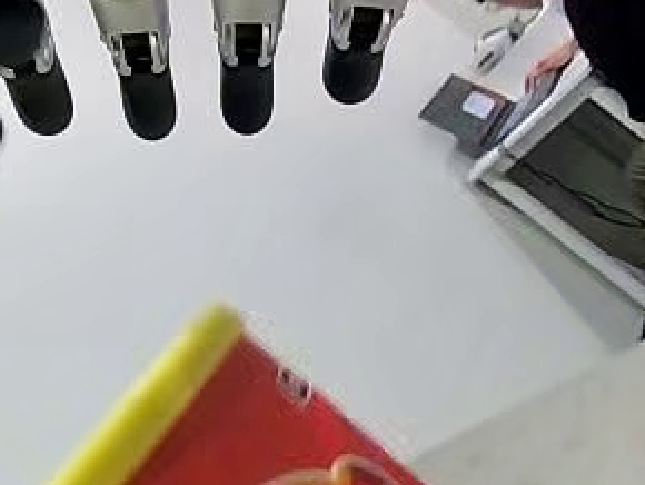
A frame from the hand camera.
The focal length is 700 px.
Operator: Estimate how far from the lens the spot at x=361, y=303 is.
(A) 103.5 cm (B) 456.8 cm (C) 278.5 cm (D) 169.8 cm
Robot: (A)
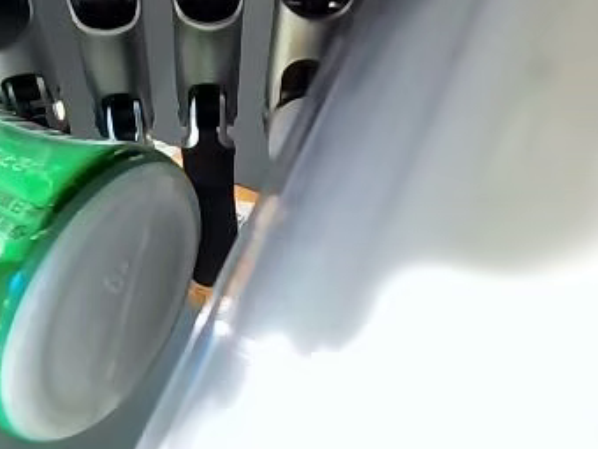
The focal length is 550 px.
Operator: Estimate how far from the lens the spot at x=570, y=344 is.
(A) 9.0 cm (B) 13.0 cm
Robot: (A)
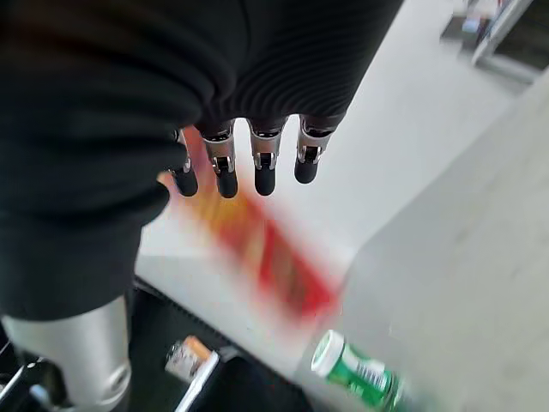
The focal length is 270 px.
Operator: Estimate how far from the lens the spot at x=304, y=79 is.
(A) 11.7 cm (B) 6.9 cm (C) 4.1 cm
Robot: (B)
